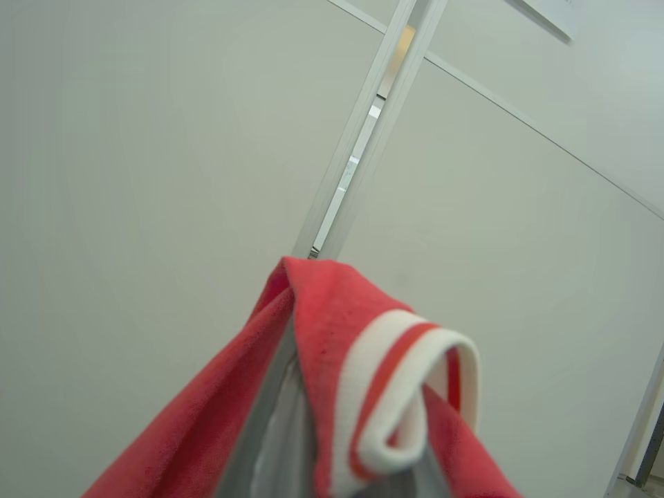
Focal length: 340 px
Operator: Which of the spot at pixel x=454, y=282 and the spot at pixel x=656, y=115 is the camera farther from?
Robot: That's the spot at pixel x=656, y=115.
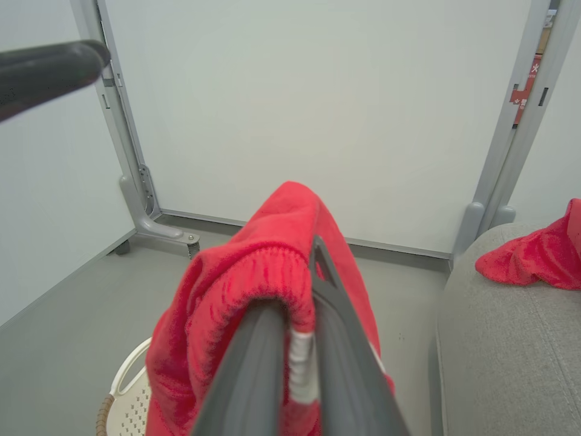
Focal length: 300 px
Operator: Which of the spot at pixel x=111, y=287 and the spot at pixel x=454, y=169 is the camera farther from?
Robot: That's the spot at pixel x=111, y=287.
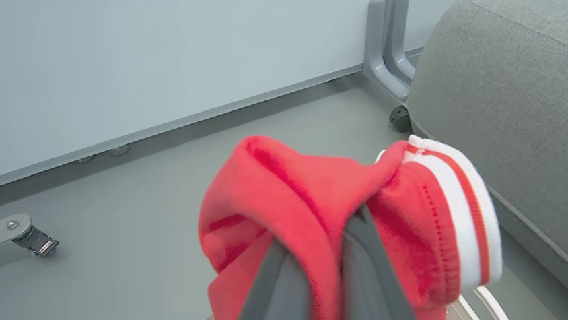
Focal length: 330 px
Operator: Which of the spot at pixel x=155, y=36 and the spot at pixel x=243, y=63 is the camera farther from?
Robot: That's the spot at pixel x=243, y=63.
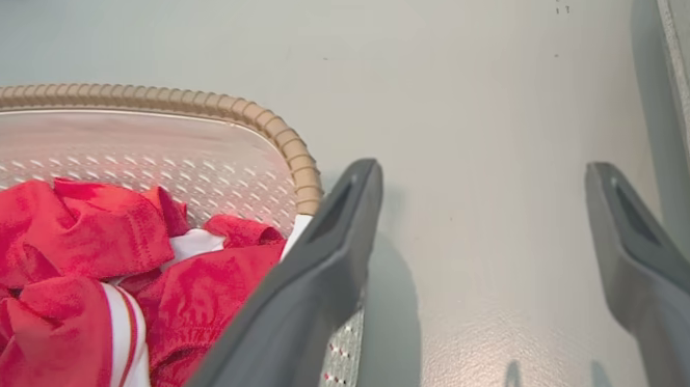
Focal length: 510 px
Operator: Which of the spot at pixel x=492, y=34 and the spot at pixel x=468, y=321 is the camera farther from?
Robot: That's the spot at pixel x=492, y=34.
